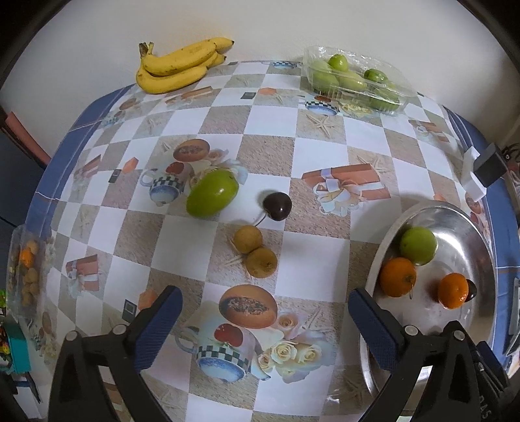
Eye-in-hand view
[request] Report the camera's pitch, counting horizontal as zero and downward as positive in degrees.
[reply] 65
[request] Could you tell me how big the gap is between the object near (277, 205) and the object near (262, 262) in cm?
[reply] 3.1
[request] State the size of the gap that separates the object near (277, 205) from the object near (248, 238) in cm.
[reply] 1.7
